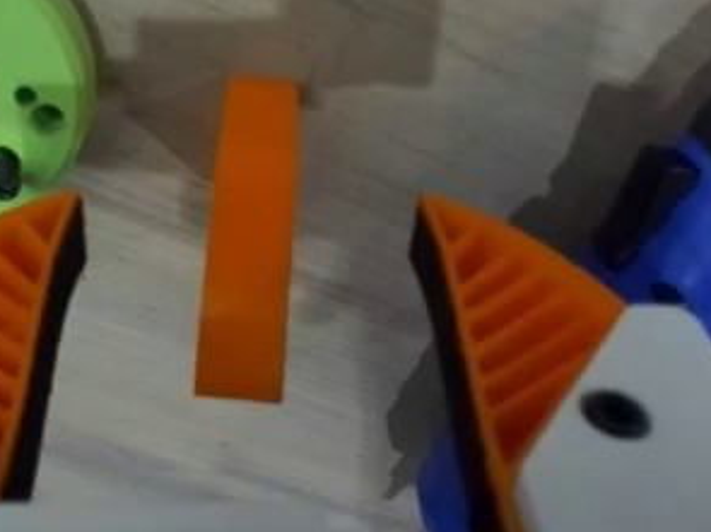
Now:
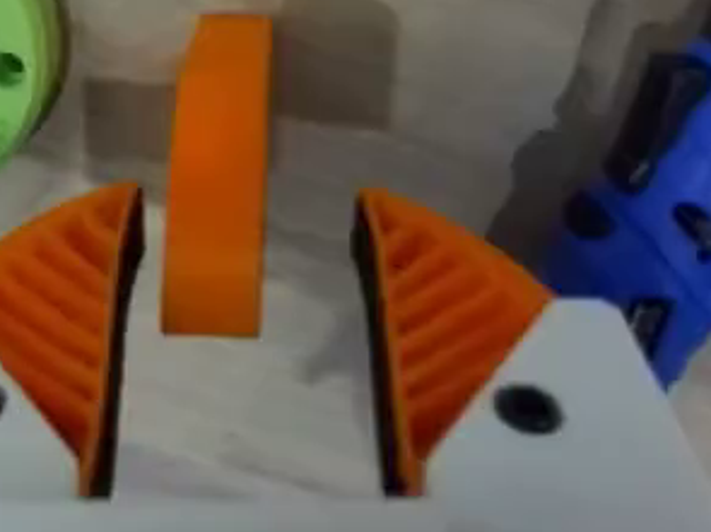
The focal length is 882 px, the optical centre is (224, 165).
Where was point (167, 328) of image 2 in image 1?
[198, 389]
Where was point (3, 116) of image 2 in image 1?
[41, 161]
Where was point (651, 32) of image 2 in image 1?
[644, 120]
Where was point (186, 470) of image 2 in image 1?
[181, 473]
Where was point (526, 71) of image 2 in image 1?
[527, 144]
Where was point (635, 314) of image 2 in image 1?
hidden
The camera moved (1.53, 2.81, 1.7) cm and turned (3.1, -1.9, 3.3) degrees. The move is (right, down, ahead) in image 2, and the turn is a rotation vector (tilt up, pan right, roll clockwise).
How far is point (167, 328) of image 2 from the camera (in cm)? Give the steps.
Same point in image 1: (198, 389)
Lens distortion: small
Without the rotation = (198, 389) rotated by (-3.1, 1.9, -3.3) degrees = (242, 441)
Shift in y = 441 - 328 = 113 px
Pixels from centre = 441 - 165 = 276 px
Depth = (focal length × move down - pixels from centre × move ahead) / shift = (882 × 2.81 - 276 × 1.7) / 113 = (2478.42 - 469.2) / 113 = 2009.22 / 113 = 17.8 cm
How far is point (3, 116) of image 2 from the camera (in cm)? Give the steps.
Same point in image 1: (41, 161)
Lens distortion: small
Without the rotation = (41, 161) rotated by (-3.1, 1.9, -3.3) degrees = (72, 218)
Shift in y = 218 - 116 = 102 px
Pixels from centre = 218 - 165 = 53 px
Depth = (focal length × move down - pixels from centre × move ahead) / shift = (882 × 2.81 - 53 × 1.7) / 102 = (2478.42 - 90.1) / 102 = 2388.32 / 102 = 23.4 cm
